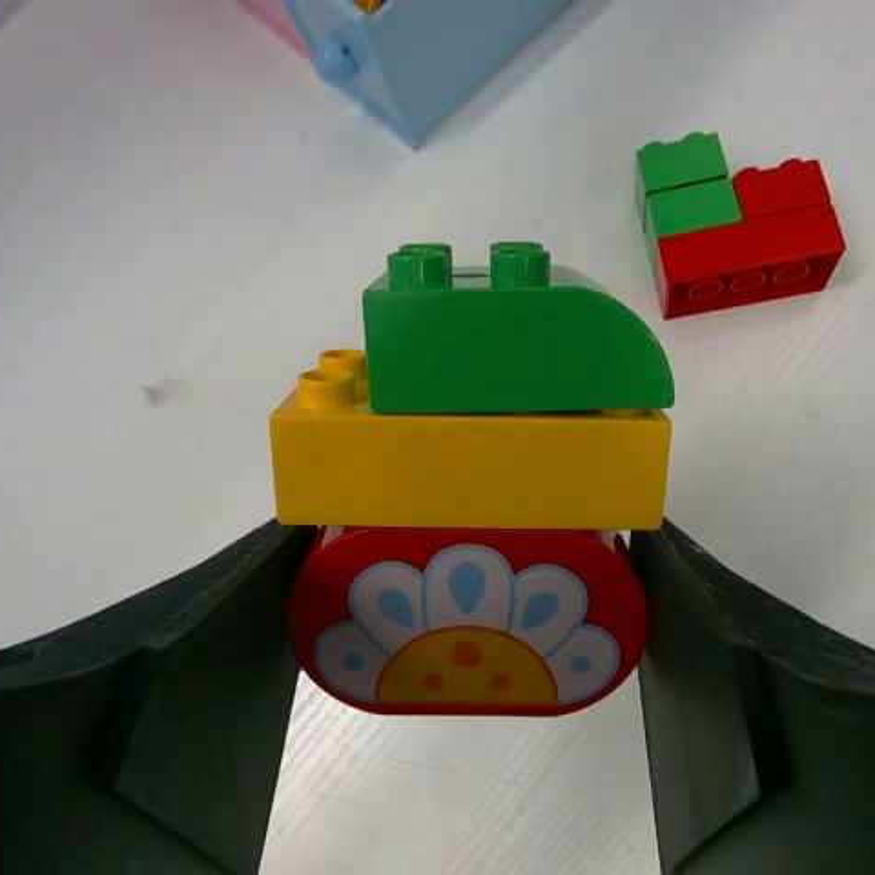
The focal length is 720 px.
Question: Suppose the yellow brick at pixel (350, 465) is dragged straight away from the green lego at pixel (513, 336). Which way does it move in the camera's view, left or right? Answer in JSON.
Answer: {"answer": "left"}

Question: After turning the image a quarter turn clockwise, would the yellow brick at pixel (350, 465) sit below or above the green lego at pixel (513, 336)? Answer in JSON.
Answer: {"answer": "above"}

